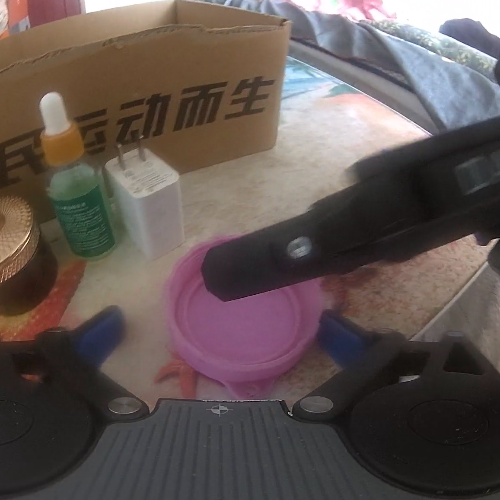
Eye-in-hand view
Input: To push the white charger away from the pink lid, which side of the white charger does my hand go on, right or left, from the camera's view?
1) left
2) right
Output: 2
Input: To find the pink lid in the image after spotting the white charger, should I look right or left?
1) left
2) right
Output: 2
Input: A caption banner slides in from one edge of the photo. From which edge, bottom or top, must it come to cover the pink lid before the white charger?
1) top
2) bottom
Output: 2
